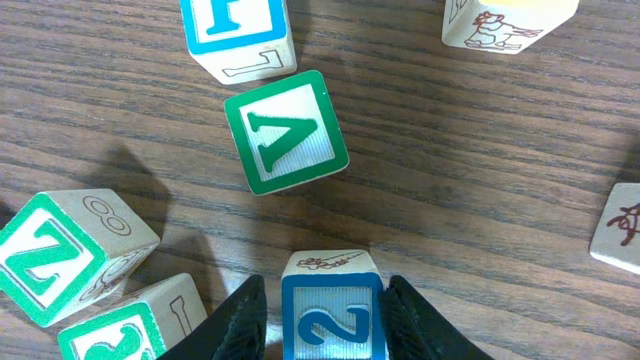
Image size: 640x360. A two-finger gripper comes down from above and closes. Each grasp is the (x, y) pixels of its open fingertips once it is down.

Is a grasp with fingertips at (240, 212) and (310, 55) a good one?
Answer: No

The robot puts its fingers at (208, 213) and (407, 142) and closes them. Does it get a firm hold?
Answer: Yes

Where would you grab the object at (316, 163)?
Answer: [[225, 165], [364, 118]]

